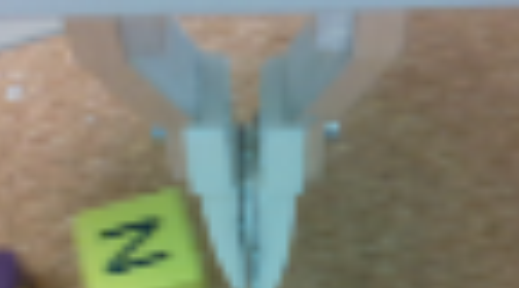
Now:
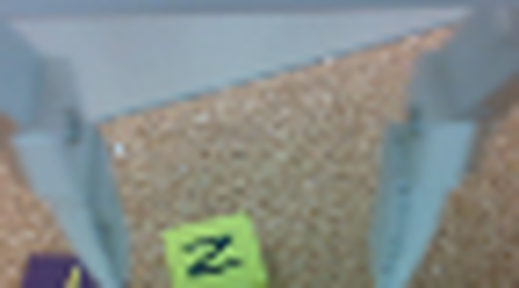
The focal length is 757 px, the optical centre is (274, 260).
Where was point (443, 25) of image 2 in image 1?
out of view
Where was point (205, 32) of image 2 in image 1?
out of view
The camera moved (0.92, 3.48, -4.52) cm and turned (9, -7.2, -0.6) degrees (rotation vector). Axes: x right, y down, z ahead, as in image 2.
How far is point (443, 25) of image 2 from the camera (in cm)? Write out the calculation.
Same point in image 1: out of view, so can't triangulate
Depth by eye ~ 39.4 cm
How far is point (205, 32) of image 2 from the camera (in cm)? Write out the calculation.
Same point in image 1: out of view, so can't triangulate
Depth by eye ~ 38.6 cm
